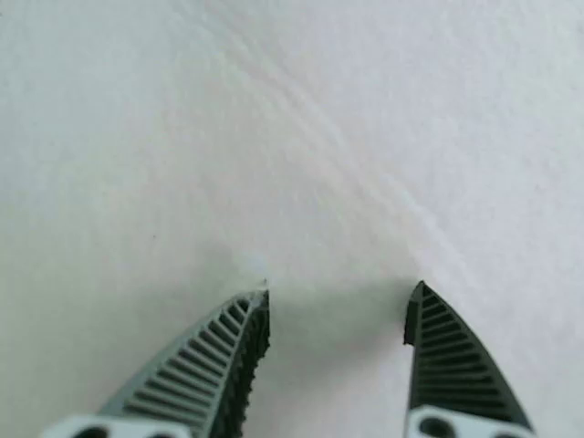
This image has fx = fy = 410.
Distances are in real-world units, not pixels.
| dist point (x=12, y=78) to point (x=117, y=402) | 5.0 inches |
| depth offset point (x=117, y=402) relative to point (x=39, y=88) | -2.6 inches |
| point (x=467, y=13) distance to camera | 5.5 inches |
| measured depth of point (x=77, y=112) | 5.8 inches |
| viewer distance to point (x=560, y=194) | 5.4 inches |
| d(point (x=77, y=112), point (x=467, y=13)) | 5.5 inches |
